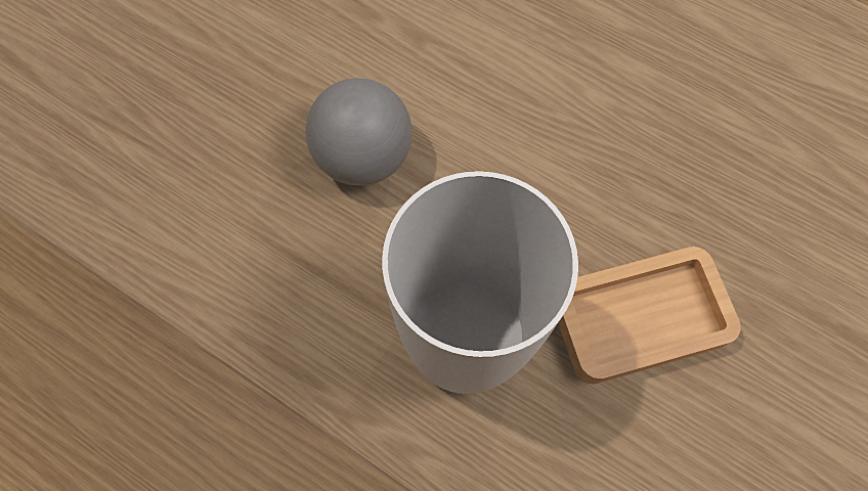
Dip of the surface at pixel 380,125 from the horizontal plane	35 deg
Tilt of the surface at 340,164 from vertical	23 deg
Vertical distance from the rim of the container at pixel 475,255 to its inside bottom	15.0 cm
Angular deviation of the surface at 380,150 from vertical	34 deg
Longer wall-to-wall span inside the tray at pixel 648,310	9.0 cm
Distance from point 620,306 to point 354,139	20.5 cm
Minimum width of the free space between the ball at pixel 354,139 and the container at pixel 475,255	7.2 cm
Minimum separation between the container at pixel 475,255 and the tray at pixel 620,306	2.0 cm
